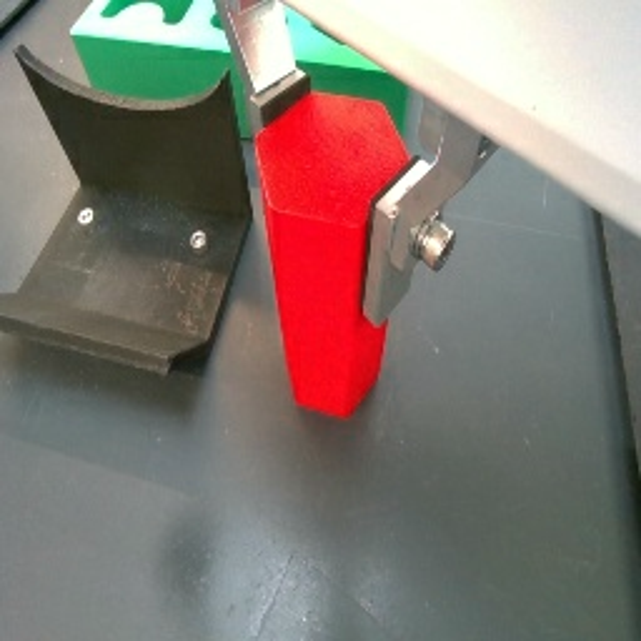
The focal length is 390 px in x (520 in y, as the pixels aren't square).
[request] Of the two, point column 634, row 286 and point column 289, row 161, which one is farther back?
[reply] point column 634, row 286
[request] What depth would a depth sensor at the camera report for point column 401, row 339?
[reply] 20.9 centimeters
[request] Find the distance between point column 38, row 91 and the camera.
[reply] 21.7 centimeters
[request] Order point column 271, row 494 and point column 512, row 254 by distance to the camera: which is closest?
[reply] point column 271, row 494
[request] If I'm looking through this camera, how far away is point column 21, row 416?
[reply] 19.8 centimeters
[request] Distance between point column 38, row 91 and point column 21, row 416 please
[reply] 13.5 centimeters
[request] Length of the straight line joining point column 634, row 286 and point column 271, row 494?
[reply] 20.0 centimeters
